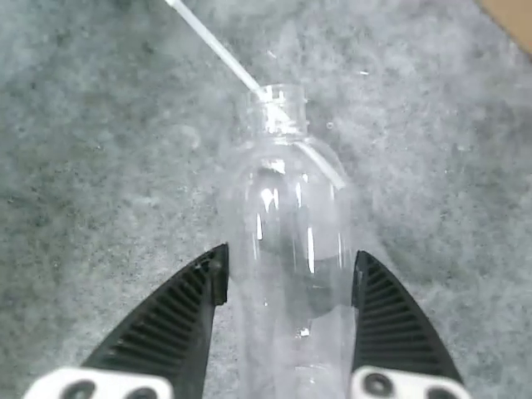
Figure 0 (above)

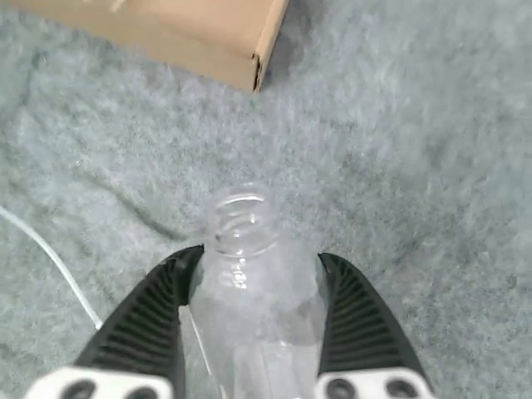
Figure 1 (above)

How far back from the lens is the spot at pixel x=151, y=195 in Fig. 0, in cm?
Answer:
The camera depth at the spot at pixel x=151, y=195 in Fig. 0 is 14.8 cm.
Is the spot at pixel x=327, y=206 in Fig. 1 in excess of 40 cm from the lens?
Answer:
No
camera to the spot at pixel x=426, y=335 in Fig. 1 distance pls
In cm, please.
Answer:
The camera depth at the spot at pixel x=426, y=335 in Fig. 1 is 22.5 cm.
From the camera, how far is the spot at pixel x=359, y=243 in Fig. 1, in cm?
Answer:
The spot at pixel x=359, y=243 in Fig. 1 appears at a camera distance of 22.2 cm.
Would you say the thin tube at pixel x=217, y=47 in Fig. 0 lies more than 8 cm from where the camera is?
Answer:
Yes
